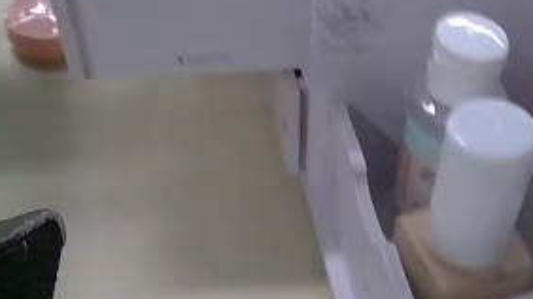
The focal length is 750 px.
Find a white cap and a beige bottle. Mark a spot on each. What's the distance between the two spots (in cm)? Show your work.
White cap: at (490, 146), depth ≈ 18.8 cm
Beige bottle: at (465, 260), depth ≈ 20.7 cm
Difference across the image ≈ 3.1 cm
Depth difference = 20.7 − 18.8 = 1.9 cm
Straight-line distance = √(difference across the image² + depth difference²) = √(3.1² + 1.9²) = 3.6 cm
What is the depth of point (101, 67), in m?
0.28
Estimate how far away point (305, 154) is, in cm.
31.3
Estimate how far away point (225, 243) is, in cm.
30.0
